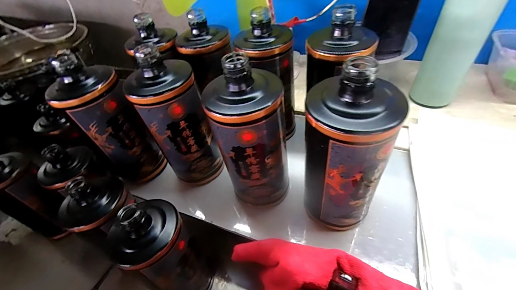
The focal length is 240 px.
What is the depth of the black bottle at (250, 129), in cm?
26.7
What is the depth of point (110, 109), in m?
0.297
